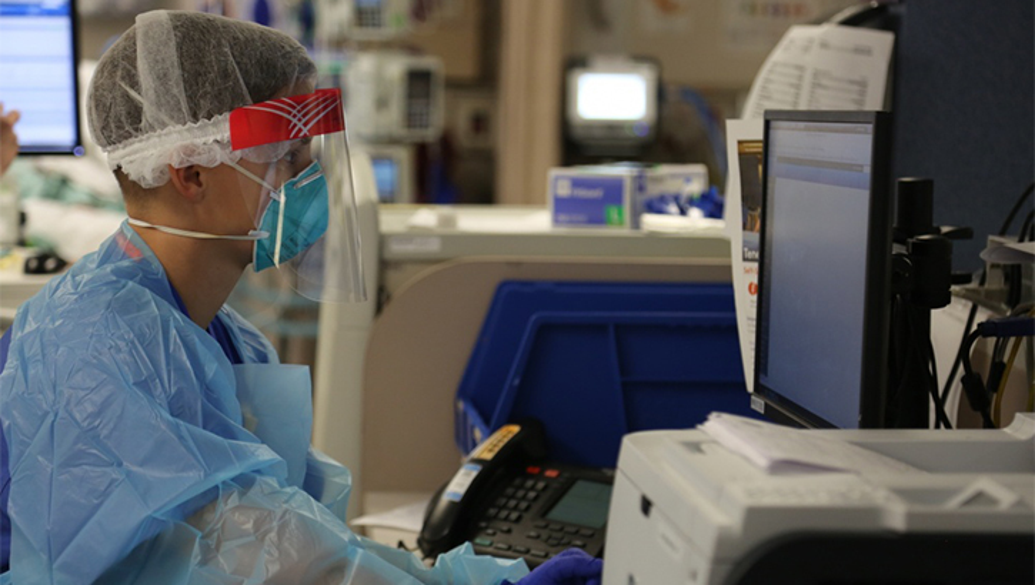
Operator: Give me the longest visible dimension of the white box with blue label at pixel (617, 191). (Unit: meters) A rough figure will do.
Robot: Around 0.22 meters, longest side.
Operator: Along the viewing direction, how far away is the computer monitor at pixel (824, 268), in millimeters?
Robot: I'd say 1760 millimeters.
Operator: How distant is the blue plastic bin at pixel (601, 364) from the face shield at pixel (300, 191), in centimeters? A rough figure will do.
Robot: The distance is about 52 centimeters.
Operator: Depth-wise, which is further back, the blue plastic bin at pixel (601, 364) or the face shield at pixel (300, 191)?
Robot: It's the blue plastic bin.
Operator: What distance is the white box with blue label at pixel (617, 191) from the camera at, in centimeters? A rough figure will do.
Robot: 251 centimeters or so.
